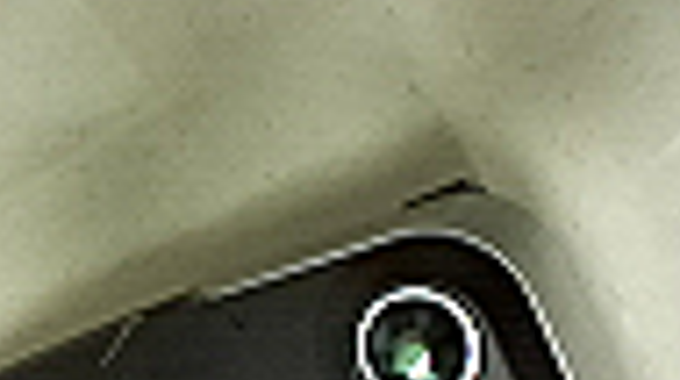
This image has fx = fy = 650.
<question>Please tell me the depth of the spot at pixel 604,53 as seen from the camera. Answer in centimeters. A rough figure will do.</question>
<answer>About 56cm.</answer>
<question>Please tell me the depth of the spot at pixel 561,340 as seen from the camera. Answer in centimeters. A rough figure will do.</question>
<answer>About 29cm.</answer>
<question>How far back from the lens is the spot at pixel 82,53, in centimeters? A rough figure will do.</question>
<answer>About 69cm.</answer>
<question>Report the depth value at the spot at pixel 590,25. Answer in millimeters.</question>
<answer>About 561mm.</answer>
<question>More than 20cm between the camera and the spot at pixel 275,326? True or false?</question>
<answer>True.</answer>
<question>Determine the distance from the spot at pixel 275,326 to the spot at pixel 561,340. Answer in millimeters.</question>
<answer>About 130mm.</answer>
